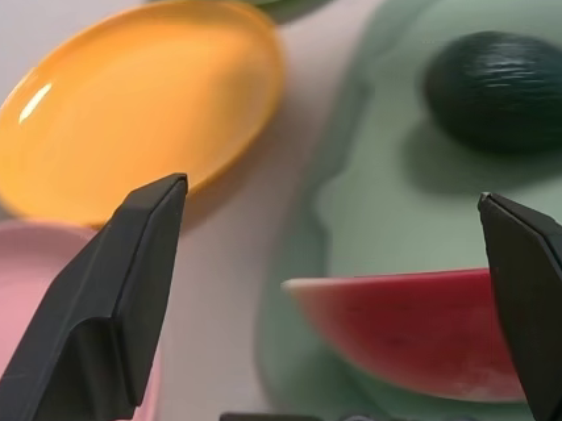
(1) The point at (467, 391): less than 390 mm from camera?
Solution: Yes.
(2) Tell me how far into the scene the point at (179, 362) sits, measured from the camera. (in mm) Just the number.
Solution: 234
(3) If I'm looking through this camera, how far away is the point at (362, 194)? (in mm) Just the number.
Solution: 269
(4) At what distance from the camera does the point at (363, 170) appear? (in mm) Just the number.
Solution: 277
(5) How far from the camera would you say the point at (270, 226) is? (in mm) Just the number.
Solution: 266
(6) What distance is the point at (471, 183) from the camera at? (in mm) Just the number.
Solution: 253
(7) the depth at the point at (348, 208)? (in mm) Just the number.
Solution: 265
